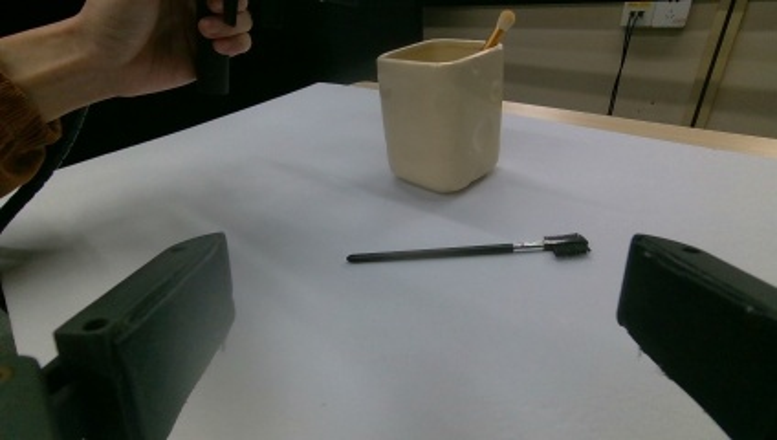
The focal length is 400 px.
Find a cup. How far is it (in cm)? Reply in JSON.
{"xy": [440, 77], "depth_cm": 28.1}
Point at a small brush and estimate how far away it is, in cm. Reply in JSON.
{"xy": [567, 244], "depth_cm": 26.3}
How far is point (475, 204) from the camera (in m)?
0.325
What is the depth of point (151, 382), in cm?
5.9
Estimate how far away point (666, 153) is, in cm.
36.1
